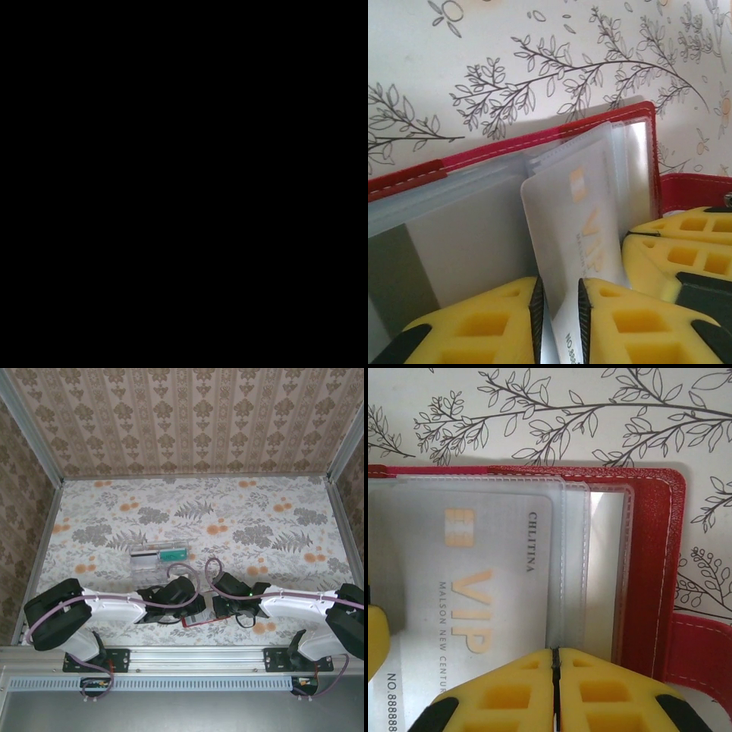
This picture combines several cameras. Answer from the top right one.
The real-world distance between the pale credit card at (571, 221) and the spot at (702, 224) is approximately 0.065 meters.
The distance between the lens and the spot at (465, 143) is 0.092 meters.
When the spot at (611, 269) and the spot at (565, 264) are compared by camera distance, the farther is the spot at (611, 269).
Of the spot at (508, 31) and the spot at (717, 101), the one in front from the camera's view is the spot at (508, 31).
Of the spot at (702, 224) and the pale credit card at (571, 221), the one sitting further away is the spot at (702, 224).
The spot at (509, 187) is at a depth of 0.087 meters.
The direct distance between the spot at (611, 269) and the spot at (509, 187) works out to 0.061 meters.
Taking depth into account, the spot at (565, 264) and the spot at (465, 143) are 0.050 meters apart.
